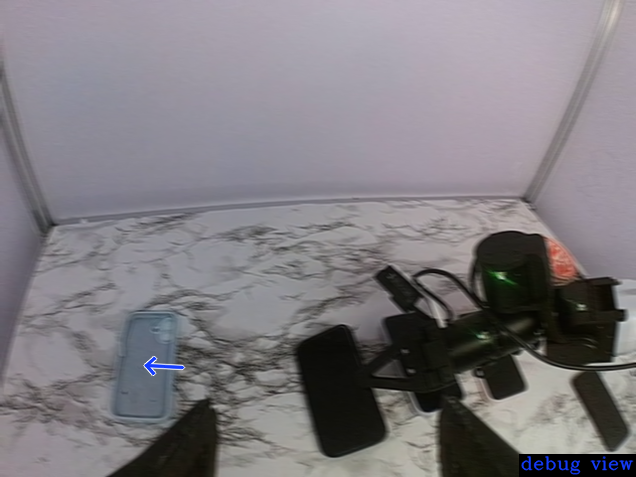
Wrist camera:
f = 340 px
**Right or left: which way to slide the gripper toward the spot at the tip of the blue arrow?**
left

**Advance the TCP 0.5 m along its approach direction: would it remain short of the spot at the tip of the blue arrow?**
no

